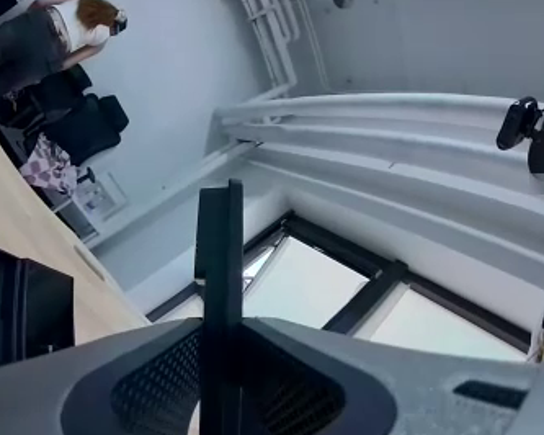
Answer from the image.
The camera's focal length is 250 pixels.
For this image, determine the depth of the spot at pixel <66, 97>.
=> 137 cm
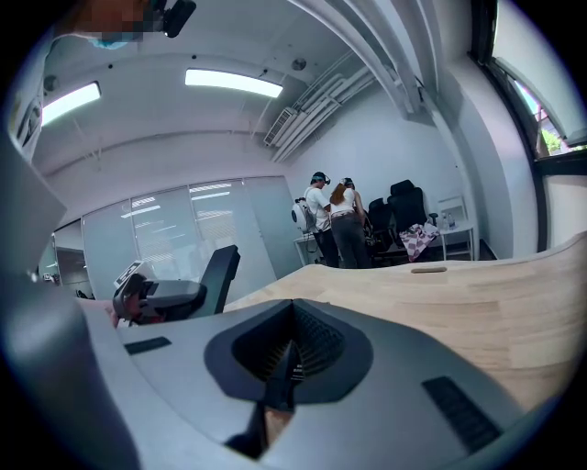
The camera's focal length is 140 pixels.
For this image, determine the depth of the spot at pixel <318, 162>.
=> 267 cm
